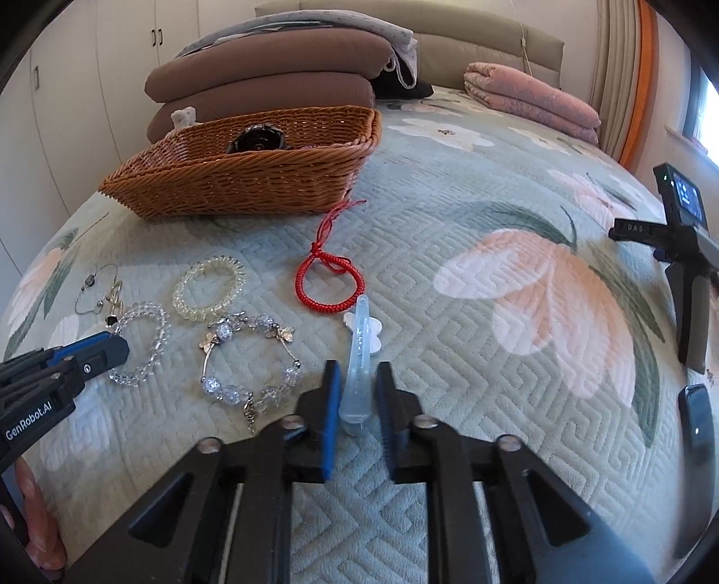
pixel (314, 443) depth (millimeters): 72
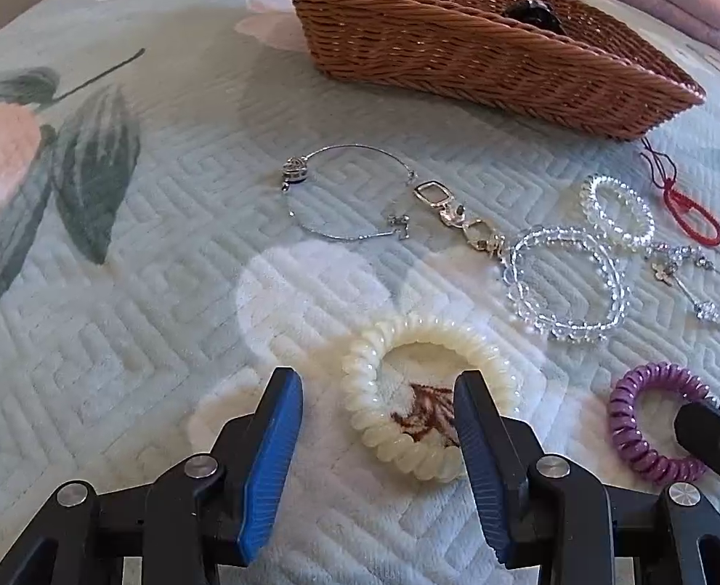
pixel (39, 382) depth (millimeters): 114
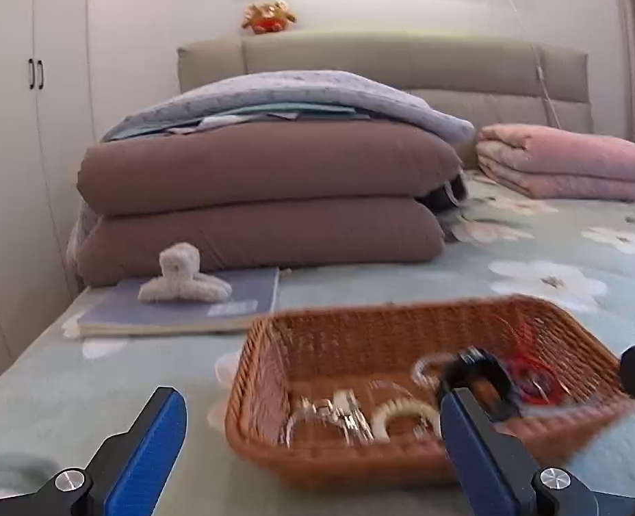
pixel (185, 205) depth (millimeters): 643
